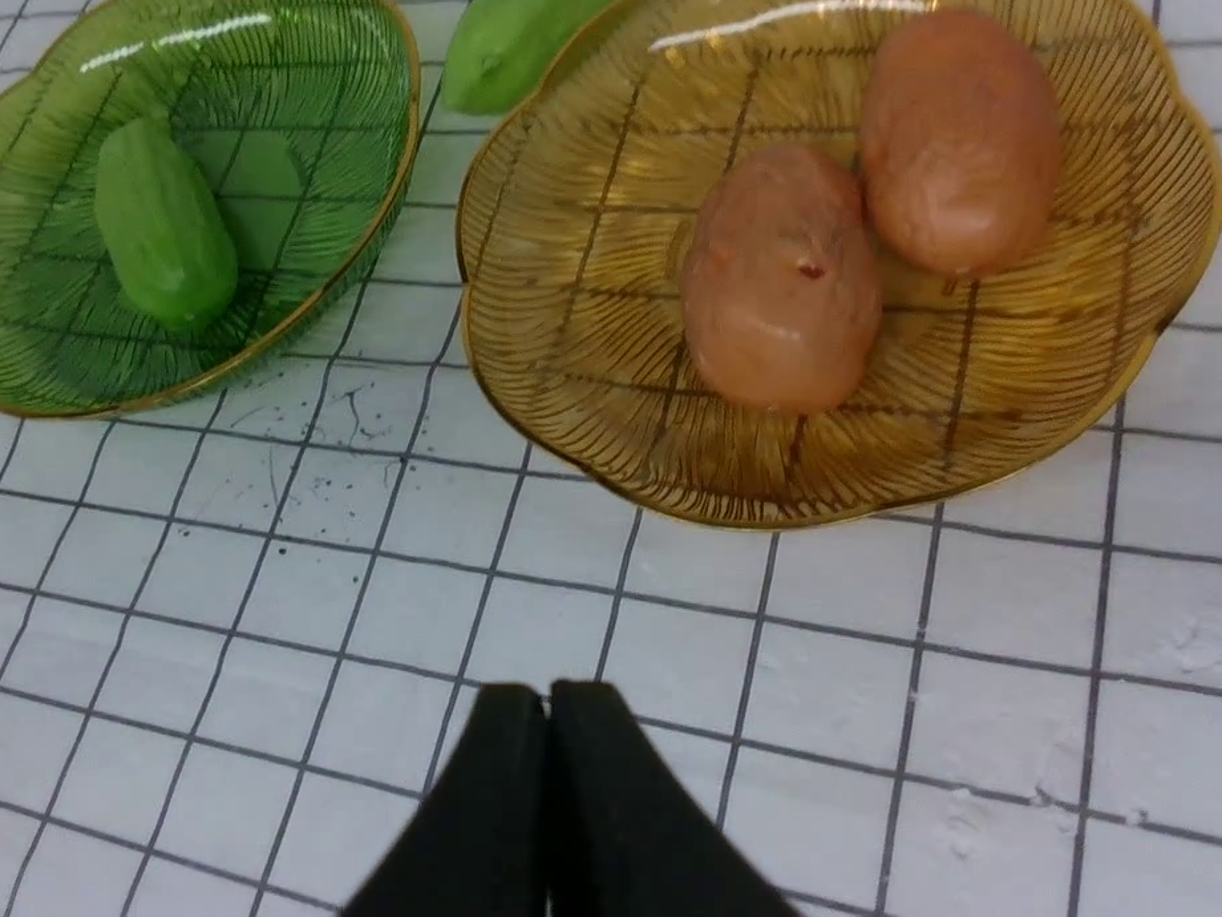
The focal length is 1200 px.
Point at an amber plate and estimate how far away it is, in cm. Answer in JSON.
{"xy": [561, 294], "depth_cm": 46.5}
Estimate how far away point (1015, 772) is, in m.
0.339
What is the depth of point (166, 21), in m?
0.579
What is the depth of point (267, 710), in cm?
43.2
